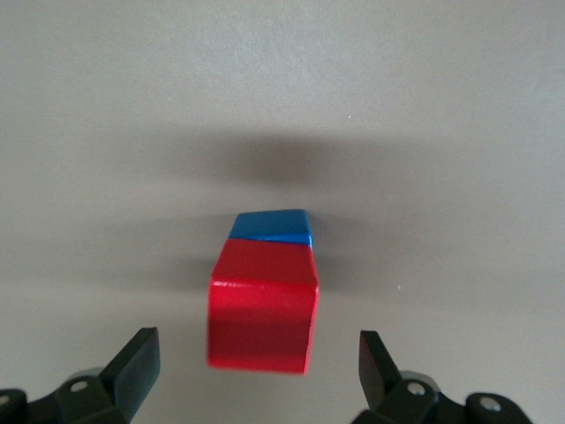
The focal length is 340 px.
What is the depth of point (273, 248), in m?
0.177
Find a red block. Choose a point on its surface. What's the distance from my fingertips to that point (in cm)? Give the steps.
Where the fingertips would meet: pixel (262, 337), depth ≈ 16.4 cm
Red block: pixel (263, 282), depth ≈ 13.3 cm
Ahead = object depth − fingertip depth = 13.3 − 16.4 = -3.1 cm
Right of the fingertips ≈ 0.3 cm
Down from the fingertips ≈ -3.3 cm
Straight-line distance = √(ahead² + right² + down²) = √((-3.1)² + 0.3² + (-3.3)²) = 4.5 cm
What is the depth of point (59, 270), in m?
0.249
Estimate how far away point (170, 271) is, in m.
0.250
